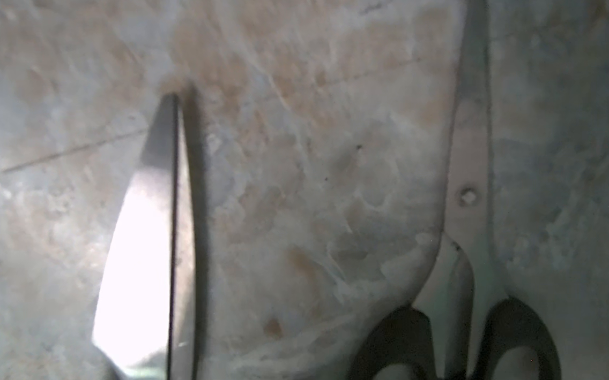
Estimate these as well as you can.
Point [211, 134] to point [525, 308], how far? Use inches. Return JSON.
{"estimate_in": 3.5}

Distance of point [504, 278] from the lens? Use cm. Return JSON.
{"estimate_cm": 9.4}

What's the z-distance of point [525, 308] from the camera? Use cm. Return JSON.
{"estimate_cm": 9.1}

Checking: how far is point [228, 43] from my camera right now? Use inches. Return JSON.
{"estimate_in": 2.9}

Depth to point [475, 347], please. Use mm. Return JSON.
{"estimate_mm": 93}

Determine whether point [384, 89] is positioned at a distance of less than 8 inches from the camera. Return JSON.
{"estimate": true}

